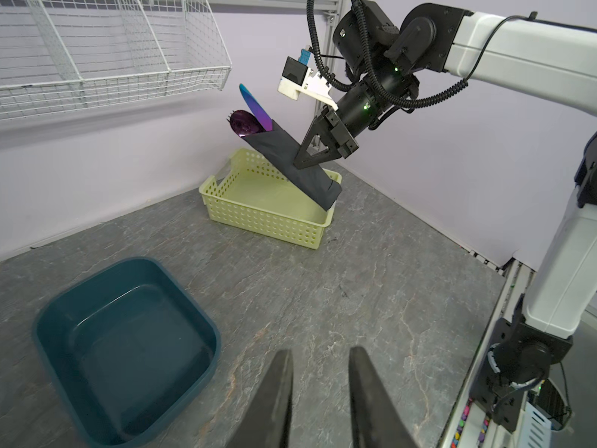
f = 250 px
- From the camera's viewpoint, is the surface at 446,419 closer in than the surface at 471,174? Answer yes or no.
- yes
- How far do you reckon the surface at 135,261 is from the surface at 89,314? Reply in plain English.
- It's about 9.9 cm.
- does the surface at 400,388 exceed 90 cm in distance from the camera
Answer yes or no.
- no
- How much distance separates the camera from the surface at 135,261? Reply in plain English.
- About 45.1 cm from the camera.
